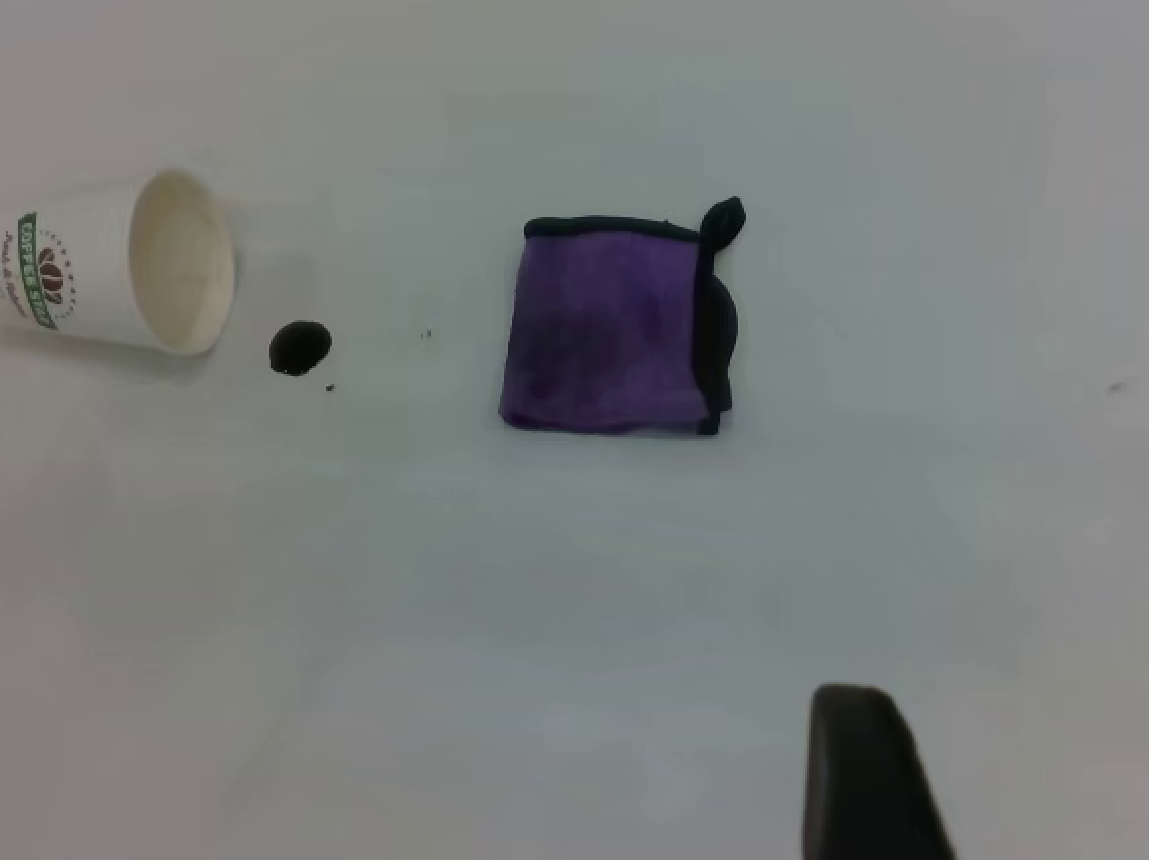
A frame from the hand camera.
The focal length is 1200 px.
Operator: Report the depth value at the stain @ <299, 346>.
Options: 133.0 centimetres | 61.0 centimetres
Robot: 61.0 centimetres
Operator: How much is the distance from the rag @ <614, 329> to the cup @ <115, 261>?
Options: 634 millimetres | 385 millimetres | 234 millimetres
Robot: 234 millimetres
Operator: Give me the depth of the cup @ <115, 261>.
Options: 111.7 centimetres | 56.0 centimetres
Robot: 56.0 centimetres
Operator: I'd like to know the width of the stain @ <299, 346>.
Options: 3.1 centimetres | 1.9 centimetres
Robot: 3.1 centimetres
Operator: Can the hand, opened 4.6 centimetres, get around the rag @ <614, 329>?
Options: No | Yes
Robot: No
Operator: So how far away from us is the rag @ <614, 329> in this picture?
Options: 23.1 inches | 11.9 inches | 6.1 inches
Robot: 23.1 inches
